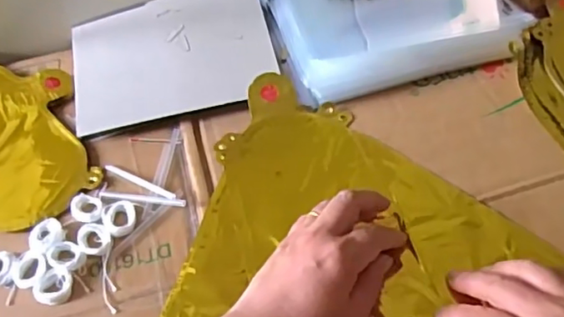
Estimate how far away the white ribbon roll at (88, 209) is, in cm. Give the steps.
Edges: (69, 207), (103, 207)
True size ~ 2.7 cm
Size in pixels = 103 - 69 = 34 px
Focal length ~ 570 px
Distance from the camera = focal length * true size / size in pixels = 570 * 2.7 / 34 = 45.3 cm
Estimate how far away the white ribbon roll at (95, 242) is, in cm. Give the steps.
Edges: (76, 239), (112, 239)
True size ~ 2.8 cm
Size in pixels = 112 - 76 = 36 px
Distance from the camera = focal length * true size / size in pixels = 570 * 2.8 / 36 = 44.3 cm
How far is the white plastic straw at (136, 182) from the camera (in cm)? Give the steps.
Edges: (104, 165), (176, 198)
True size ~ 6.7 cm
Size in pixels = sqrt((176 - 104)**2 + (198 - 165)**2) = 79 px
Distance from the camera = focal length * true size / size in pixels = 570 * 6.7 / 79 = 48.3 cm
